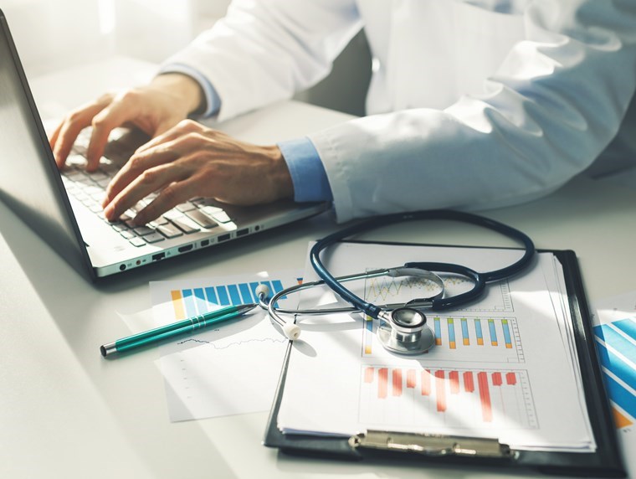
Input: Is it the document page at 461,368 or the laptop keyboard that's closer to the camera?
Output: The document page
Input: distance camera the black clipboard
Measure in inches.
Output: Approx. 28.3 inches
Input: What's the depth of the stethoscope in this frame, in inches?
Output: Approx. 32.5 inches
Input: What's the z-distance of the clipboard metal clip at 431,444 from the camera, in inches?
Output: Approx. 28.6 inches
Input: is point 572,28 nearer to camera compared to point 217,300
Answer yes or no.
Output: No
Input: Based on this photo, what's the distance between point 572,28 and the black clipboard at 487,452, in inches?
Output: Approx. 19.1 inches
